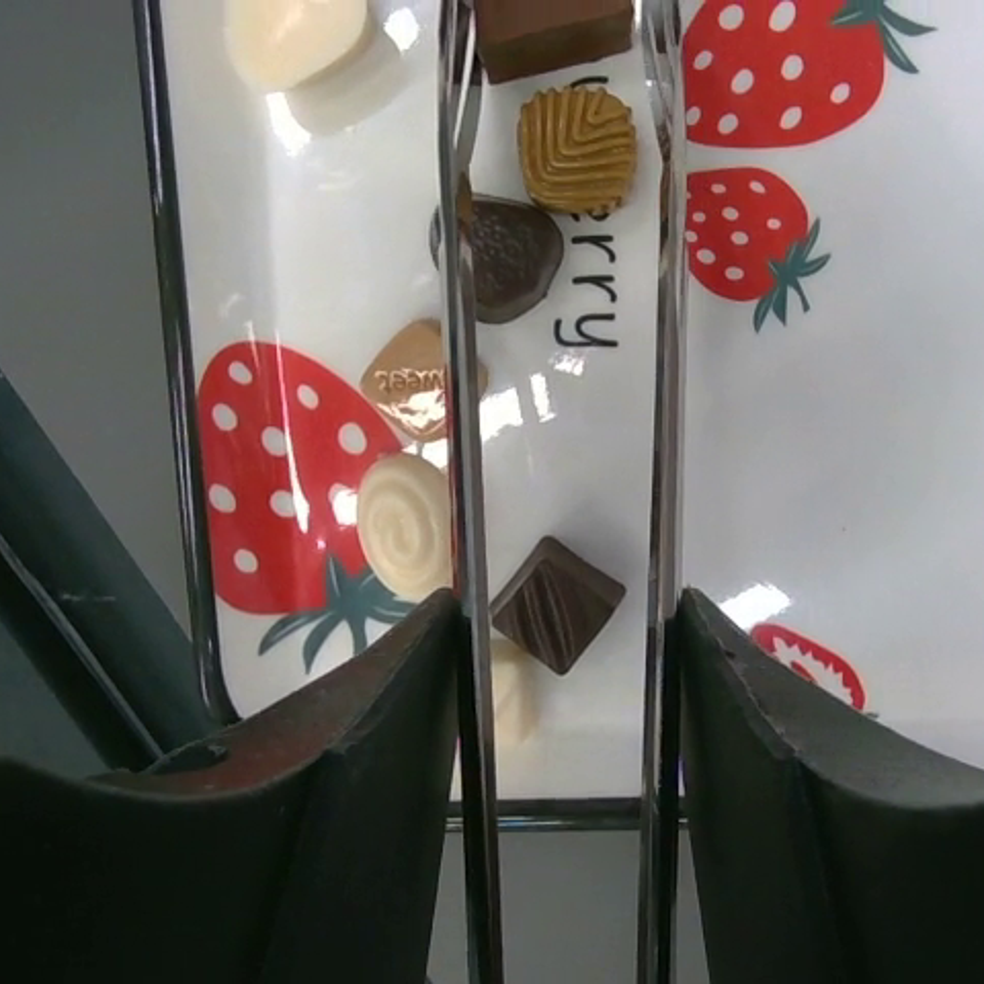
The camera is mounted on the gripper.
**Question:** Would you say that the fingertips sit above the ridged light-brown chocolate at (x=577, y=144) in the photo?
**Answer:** No

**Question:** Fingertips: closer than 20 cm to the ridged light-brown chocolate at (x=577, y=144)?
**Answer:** Yes

